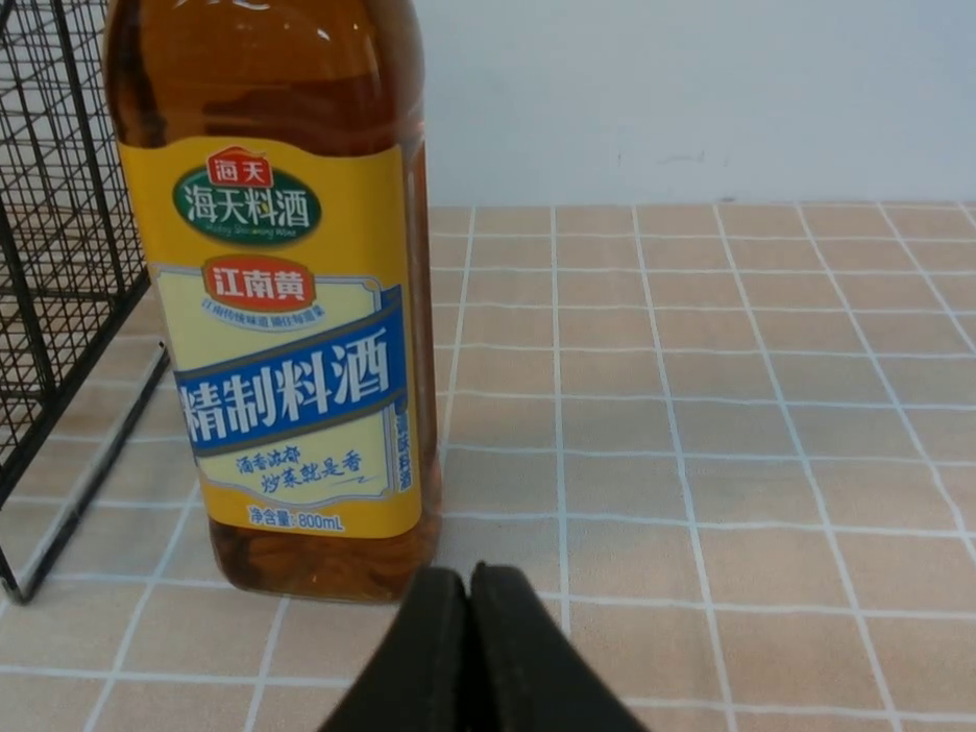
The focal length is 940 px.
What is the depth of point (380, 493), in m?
0.297
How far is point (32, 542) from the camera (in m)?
0.357
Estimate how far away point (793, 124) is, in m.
0.568
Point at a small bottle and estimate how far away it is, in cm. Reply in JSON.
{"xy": [262, 87], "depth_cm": 22.6}
